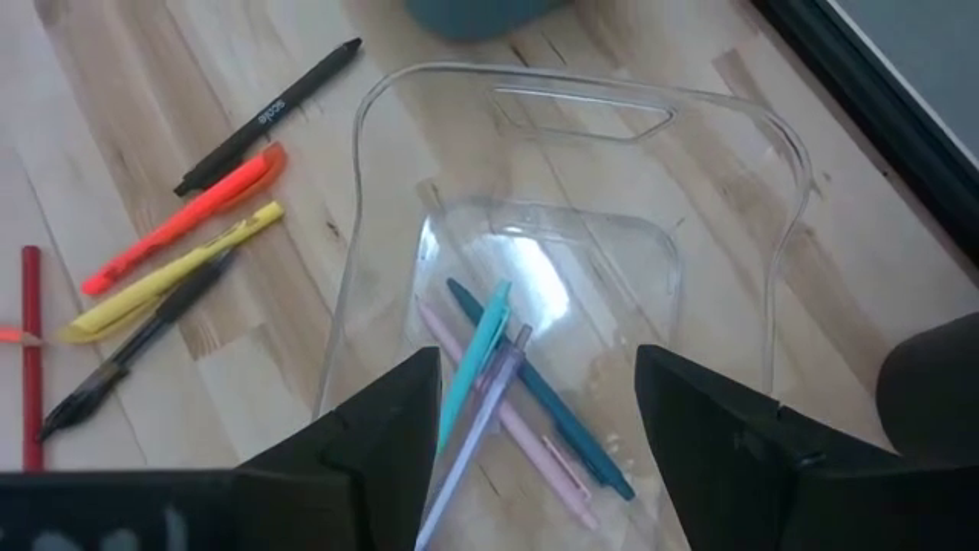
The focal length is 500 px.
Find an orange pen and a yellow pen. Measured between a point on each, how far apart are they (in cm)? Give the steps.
Orange pen: at (253, 176), depth ~ 29.0 cm
Yellow pen: at (133, 300), depth ~ 27.3 cm
Offset in the image plane ~ 9.3 cm
Depth offset = 29.0 - 27.3 = 1.7 cm
Total distance = sqrt(offset in the image plane**2 + depth offset**2) = sqrt(9.3**2 + 1.7**2) = 9.5 cm
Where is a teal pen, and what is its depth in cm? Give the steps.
Position in the image: (491, 328)
Opposite edges: (438, 452), (509, 281)
Size in pixels = sqrt((509 - 438)**2 + (452 - 281)**2) = 185 px
True size ~ 9.3 cm
Depth = focal length * true size / size in pixels = 500 * 9.3 / 185 = 25.1 cm
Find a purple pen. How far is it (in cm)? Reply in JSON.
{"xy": [508, 360], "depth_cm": 25.5}
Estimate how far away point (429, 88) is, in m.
0.31
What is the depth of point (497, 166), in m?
0.30
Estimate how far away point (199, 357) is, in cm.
27.4
